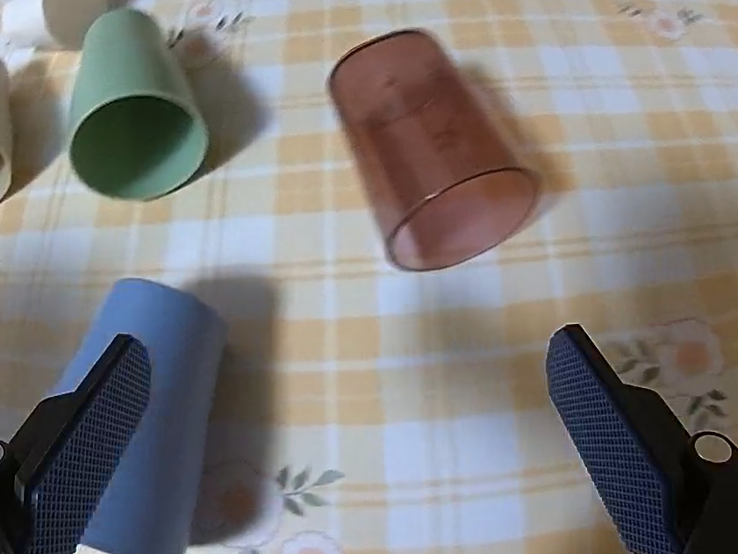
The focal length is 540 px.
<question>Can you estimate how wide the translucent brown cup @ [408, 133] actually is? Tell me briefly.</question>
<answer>I'd estimate 5.9 cm.</answer>
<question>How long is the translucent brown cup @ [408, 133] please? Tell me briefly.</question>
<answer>That's around 10.7 cm.</answer>
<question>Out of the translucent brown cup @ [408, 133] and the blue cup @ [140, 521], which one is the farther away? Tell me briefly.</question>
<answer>The translucent brown cup is deeper.</answer>
